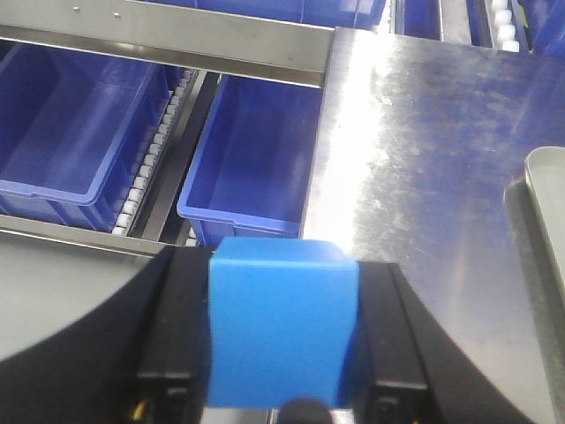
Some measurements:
Judging by eye, the light blue block at pixel (282, 339) is 0.10 meters from the camera.
Judging by eye, the point at (351, 352) is 0.10 meters from the camera.
Judging by eye, the point at (512, 382) is 0.26 meters from the camera.
Judging by eye, the point at (119, 172) is 0.95 meters from the camera.
Judging by eye, the point at (529, 238) is 0.33 meters from the camera.
